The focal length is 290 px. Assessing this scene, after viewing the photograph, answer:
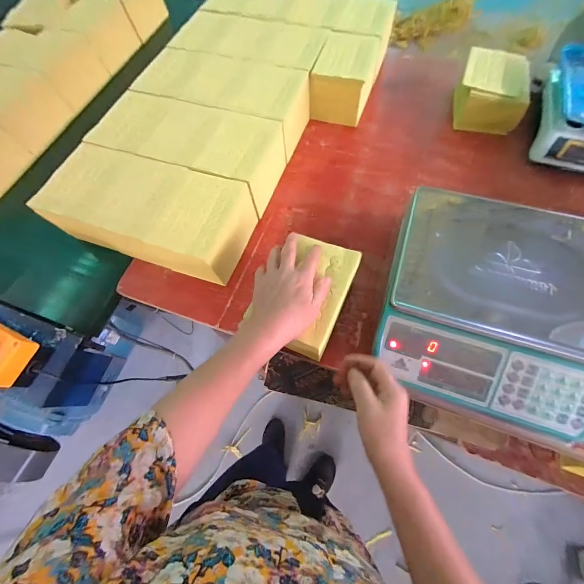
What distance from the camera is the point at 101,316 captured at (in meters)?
0.564

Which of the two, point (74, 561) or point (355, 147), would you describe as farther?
point (355, 147)

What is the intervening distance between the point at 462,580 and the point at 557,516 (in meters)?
1.239

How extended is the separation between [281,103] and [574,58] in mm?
581

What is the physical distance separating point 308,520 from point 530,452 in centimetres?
86.2

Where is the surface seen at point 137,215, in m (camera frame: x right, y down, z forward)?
(-0.258, -0.126, 0.483)

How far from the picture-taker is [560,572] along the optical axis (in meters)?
1.031

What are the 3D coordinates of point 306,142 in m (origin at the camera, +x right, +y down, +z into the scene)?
(0.034, -0.347, 0.673)

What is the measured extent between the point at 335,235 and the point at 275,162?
19.7 cm

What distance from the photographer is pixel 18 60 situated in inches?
27.78

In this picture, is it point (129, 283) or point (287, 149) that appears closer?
point (129, 283)

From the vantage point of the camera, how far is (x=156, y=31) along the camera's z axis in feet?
2.952

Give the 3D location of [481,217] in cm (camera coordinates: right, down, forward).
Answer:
(29.7, -11.6, 45.5)

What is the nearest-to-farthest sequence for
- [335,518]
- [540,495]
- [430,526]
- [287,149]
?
1. [430,526]
2. [335,518]
3. [287,149]
4. [540,495]

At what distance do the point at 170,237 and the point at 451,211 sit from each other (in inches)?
17.95

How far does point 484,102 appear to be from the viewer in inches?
23.68

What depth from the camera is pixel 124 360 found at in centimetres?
111.3

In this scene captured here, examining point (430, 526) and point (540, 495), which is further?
point (540, 495)

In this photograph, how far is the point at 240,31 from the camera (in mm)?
700

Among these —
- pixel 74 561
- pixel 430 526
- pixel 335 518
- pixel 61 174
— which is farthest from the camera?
pixel 61 174

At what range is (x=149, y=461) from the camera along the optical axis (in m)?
0.274

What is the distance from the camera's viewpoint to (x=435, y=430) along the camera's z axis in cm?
92.6

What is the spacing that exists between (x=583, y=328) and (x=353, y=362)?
0.296 meters
